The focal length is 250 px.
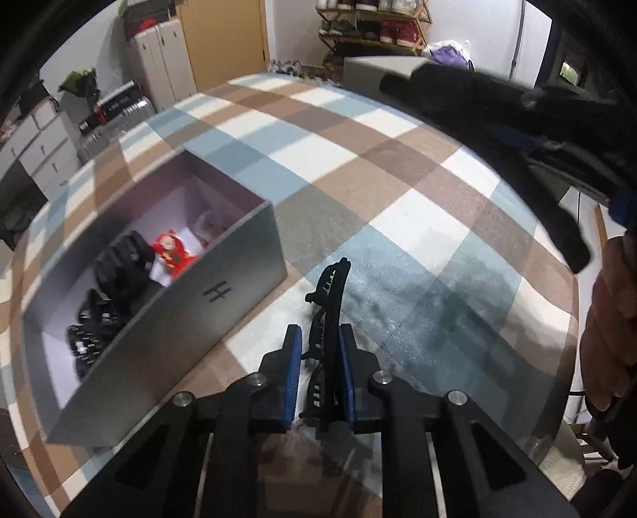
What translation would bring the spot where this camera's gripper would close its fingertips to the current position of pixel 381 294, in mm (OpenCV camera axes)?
(38, -21, 16)

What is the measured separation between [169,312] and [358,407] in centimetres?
7.9

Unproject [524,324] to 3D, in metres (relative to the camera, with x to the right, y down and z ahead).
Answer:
(0.154, 0.040, 0.132)

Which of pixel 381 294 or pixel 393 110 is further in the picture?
pixel 393 110

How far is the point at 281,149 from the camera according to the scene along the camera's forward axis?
22.5 cm

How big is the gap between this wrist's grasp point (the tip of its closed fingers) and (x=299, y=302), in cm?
2.5

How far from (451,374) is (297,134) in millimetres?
266

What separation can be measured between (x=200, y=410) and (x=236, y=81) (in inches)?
22.15

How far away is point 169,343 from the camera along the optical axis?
94 millimetres

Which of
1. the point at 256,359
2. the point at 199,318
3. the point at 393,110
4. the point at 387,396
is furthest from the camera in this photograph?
the point at 393,110

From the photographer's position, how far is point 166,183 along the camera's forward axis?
13.6cm

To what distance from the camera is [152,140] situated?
26.7 centimetres

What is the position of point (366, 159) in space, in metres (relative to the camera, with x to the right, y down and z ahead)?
(0.045, -0.108, 0.215)

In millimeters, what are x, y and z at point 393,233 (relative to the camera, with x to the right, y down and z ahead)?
(54, -28, 170)

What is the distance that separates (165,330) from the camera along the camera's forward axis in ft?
0.287

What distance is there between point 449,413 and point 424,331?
7.9 cm

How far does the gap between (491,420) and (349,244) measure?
135 millimetres

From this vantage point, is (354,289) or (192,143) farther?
(192,143)

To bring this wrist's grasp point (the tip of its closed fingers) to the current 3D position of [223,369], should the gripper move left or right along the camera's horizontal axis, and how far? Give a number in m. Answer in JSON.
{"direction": "left", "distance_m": 0.054}

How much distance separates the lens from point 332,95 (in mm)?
307

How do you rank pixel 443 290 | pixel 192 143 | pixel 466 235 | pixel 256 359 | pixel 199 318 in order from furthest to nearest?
pixel 192 143
pixel 466 235
pixel 443 290
pixel 256 359
pixel 199 318

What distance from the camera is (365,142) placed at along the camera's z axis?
233 mm

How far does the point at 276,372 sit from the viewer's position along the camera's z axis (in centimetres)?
8.3

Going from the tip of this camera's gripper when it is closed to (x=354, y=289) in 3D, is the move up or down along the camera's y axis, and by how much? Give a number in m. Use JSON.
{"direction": "up", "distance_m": 0.024}

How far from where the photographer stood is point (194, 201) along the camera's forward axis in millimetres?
162

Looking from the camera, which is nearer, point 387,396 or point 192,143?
point 387,396

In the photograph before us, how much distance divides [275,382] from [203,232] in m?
0.113
